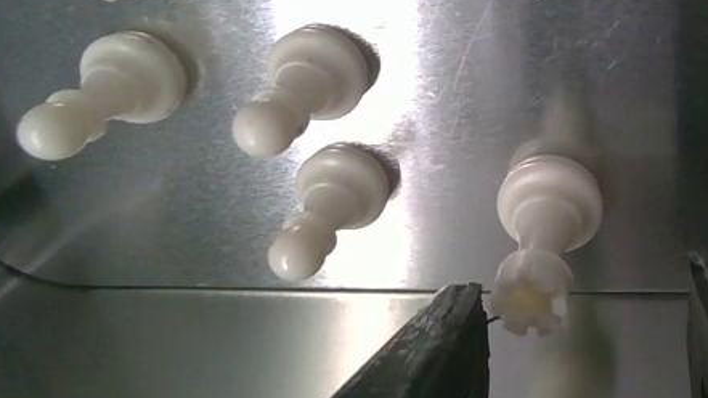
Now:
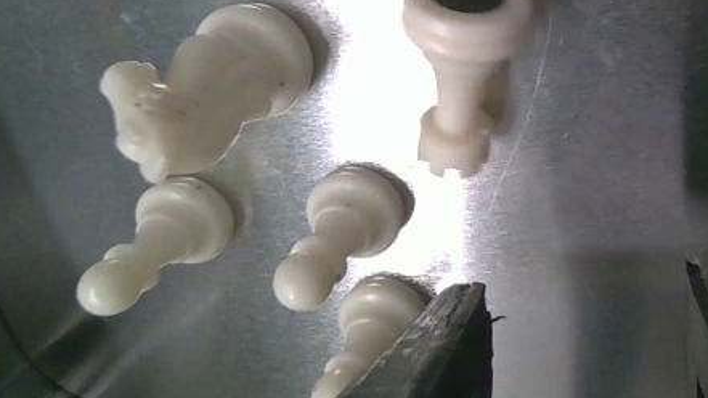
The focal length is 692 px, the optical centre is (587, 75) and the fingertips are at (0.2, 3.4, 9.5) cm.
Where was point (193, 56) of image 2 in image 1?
out of view
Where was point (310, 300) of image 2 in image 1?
[271, 146]
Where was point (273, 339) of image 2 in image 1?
[226, 210]
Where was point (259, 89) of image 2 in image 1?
out of view
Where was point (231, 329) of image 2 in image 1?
[182, 199]
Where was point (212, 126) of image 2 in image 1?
out of view
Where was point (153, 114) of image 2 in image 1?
out of view
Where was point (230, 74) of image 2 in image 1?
out of view
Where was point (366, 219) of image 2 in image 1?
[330, 76]
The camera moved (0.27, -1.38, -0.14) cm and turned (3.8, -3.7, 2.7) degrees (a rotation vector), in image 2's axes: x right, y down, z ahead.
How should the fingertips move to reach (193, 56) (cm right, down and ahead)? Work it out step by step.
In image 1: out of view, so can't triangulate
Depth by eye ~ 9.3 cm
Right of the camera = (x - centre x) * depth / focal length = (193 - 587) * 9.3 / 692 = -5.3 cm
Down from the camera = (y - centre y) * depth / focal length = (56 - 75) * 9.3 / 692 = -0.3 cm
Offset = (right, down, depth) - fingertips = (-5.3, -0.3, 9.3) - (0.2, 3.4, 9.5) = (-5.5, -3.7, -0.2) cm
Between the fingers? no
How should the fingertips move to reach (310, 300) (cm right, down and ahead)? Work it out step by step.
In image 1: (271, 146)
Lens distortion: small
Corrected for the turn = (271, 146) rotated by (-3.8, 3.7, -2.7) degrees = (325, 204)
Parallax in y = 204 - 300 = -96 px
Pixels from centre = 204 - 75 = 129 px
Depth = (focal length * move down - pixels from centre * move ahead) / parallax = (692 * (-1.38) - 129 * (-0.14)) / (-96) = (-954.96 - (-18.06)) / (-96) = -936.9 / (-96) = 9.8 cm
Right of the camera = (x - centre x) * depth / focal length = (310 - 587) * 9.8 / 692 = -3.9 cm
Down from the camera = (y - centre y) * depth / focal length = (300 - 75) * 9.8 / 692 = 3.2 cm
Offset = (right, down, depth) - fingertips = (-3.9, 3.2, 9.8) - (0.2, 3.4, 9.5) = (-4.1, -0.2, 0.3) cm
Between the fingers? maybe
